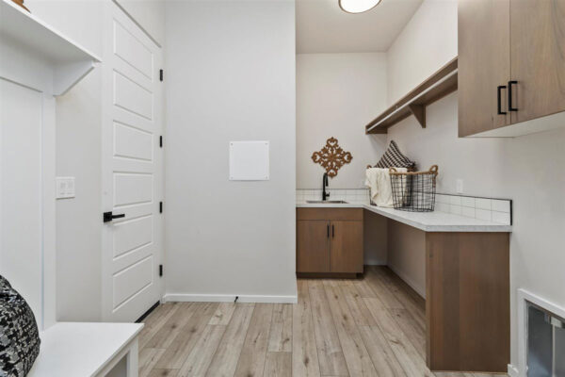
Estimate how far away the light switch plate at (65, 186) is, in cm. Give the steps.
Endpoints: (65, 176), (65, 198)
True size ≈ 12.0 cm
Apparent size = 198 - 176 = 22 px
Focal length ≈ 280 px
Depth = focal length × true size / apparent size = 280 × 12.0 / 22 = 152.7 cm
